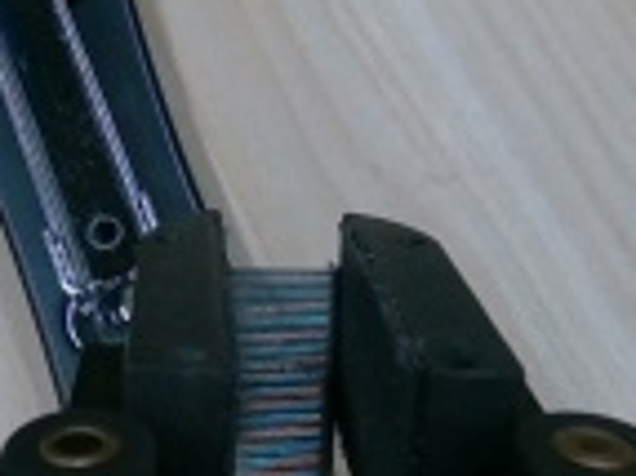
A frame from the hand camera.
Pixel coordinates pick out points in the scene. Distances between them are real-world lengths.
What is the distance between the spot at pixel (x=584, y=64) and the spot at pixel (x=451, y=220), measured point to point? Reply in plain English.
Roughly 4.8 centimetres in a straight line.
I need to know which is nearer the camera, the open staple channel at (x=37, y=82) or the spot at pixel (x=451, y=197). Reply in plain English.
The open staple channel at (x=37, y=82) is closest.
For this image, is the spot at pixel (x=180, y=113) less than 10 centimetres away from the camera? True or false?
False.
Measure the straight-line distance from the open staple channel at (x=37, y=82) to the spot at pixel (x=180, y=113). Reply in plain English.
Somewhere around 3.8 centimetres.
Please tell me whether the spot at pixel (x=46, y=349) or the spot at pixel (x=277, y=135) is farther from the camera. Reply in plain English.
My answer is the spot at pixel (x=277, y=135).
